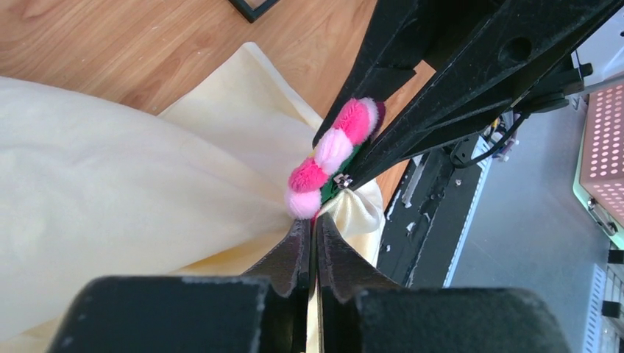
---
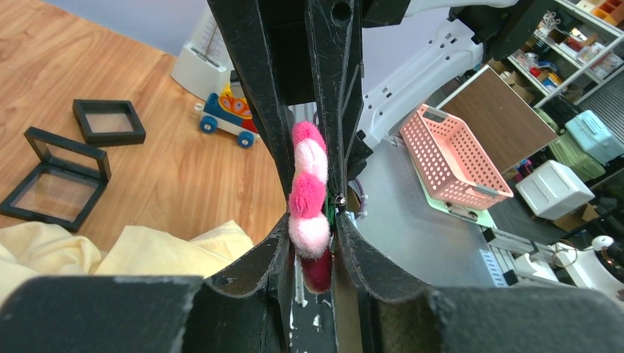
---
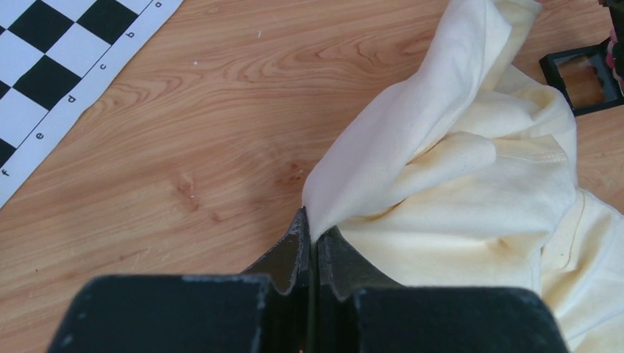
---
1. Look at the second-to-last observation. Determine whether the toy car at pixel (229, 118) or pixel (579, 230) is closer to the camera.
The toy car at pixel (229, 118).
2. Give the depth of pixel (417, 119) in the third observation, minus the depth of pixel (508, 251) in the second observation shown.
-625 mm.
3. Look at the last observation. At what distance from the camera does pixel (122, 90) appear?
Around 267 mm.
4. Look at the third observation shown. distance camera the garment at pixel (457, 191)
Around 167 mm.
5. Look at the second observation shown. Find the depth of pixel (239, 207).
Around 459 mm.
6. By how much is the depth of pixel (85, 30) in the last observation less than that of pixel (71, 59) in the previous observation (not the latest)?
210 mm.
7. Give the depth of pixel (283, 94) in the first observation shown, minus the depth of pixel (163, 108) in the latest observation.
57 mm.
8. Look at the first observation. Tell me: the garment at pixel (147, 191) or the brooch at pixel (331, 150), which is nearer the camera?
The brooch.
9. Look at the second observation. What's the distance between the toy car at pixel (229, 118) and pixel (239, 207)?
Around 154 mm.
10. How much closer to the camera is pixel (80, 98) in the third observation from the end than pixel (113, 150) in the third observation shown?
60 mm.
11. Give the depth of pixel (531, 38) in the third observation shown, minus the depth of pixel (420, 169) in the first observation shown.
-78 mm.
